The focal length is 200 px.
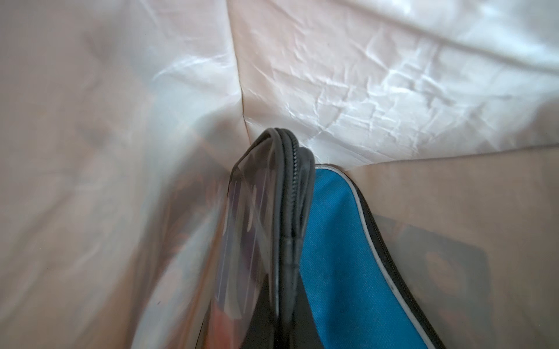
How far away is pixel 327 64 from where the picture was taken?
8.6 centimetres

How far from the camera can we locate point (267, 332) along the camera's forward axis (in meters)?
0.062

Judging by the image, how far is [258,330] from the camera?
63mm

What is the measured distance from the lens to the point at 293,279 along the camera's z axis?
0.069 metres

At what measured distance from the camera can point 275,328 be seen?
6.3cm

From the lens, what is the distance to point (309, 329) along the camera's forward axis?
0.063 metres
